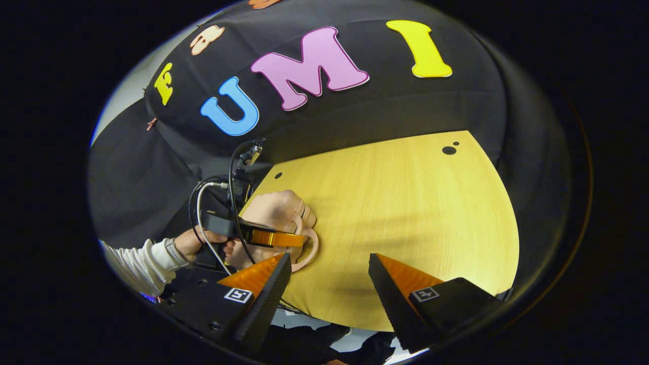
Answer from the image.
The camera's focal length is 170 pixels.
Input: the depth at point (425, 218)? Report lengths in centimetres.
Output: 36.8cm
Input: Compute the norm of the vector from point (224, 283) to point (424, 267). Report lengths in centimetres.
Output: 38.6cm
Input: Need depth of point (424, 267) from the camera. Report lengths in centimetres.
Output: 27.9cm
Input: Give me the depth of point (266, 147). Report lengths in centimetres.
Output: 83.0cm
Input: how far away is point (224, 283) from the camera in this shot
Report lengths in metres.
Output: 0.077m
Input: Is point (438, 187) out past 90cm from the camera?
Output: No
